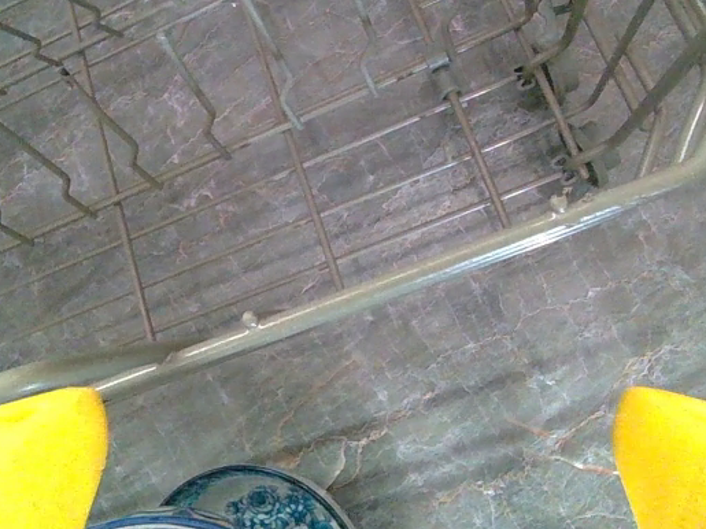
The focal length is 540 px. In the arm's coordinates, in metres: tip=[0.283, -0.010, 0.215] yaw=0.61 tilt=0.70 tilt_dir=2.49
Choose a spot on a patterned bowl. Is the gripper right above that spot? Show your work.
Patterned bowl: pixel (268, 503)
Spot straight below the gripper: (451, 354)
Offset right in the image ≈ -0.096 m
Offset up in the image ≈ -0.077 m
Image right, in the arm's axes = (cos(yaw), sin(yaw)) = (cos(0.61), sin(0.61)) = (0.820, 0.573)
Image up, in the arm's axes = (-sin(yaw), cos(yaw)) = (-0.573, 0.820)
Move = offset right · image right + offset up · image up = -0.096 · (0.820, 0.573) + (-0.077) · (-0.573, 0.820) = (-0.035, -0.118) m
New position = tip + move = (0.283, -0.010) + (-0.035, -0.118) = (0.248, -0.128) m
Distance to move = √((-0.035)² + (-0.118)²) = 0.123 m
Lined up (within 0.02 m)? 0.123 ≥ 0.02, so no
